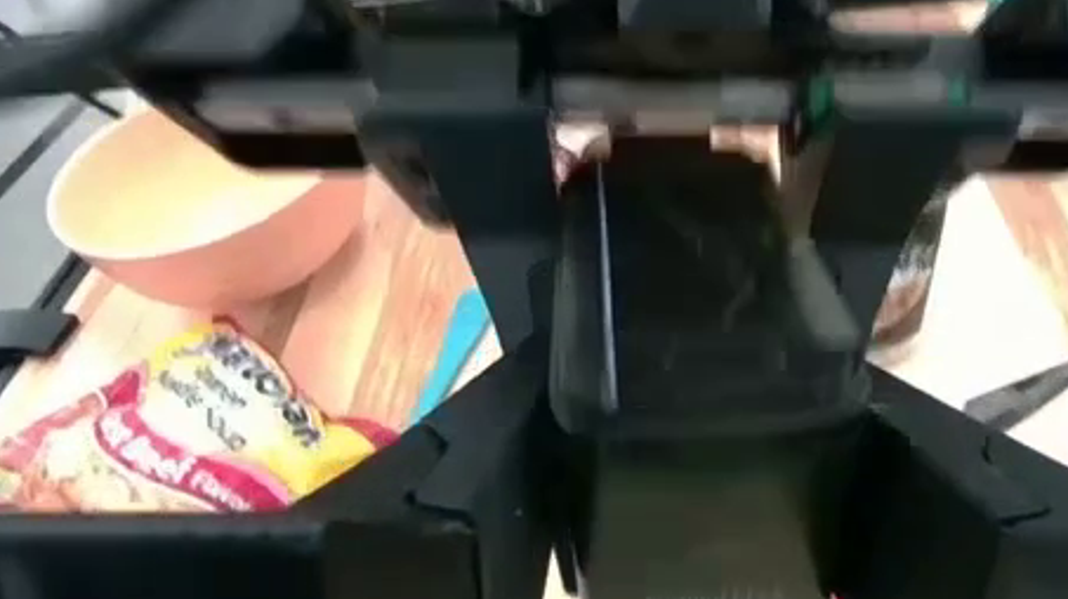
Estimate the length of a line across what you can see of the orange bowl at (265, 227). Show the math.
Real size ~ 13.7 cm
Opposite edges: (60, 174), (327, 260)
Size in the image = sqrt((327 - 60)**2 + (260 - 174)**2) = 281 px
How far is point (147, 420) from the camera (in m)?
0.28
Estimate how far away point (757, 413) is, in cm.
7.1
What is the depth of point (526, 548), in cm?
8.0
